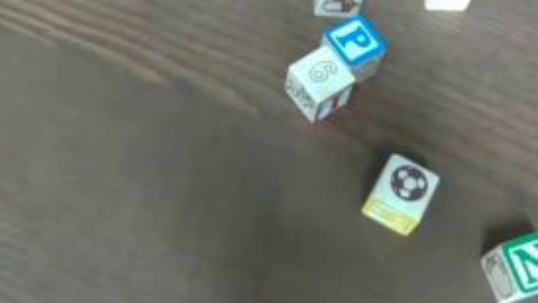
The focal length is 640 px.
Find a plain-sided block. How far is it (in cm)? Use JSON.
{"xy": [403, 191], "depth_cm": 35.4}
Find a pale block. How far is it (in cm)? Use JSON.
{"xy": [321, 81], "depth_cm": 38.1}
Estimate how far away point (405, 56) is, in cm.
43.0
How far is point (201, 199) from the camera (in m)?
0.374
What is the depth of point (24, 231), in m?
0.357
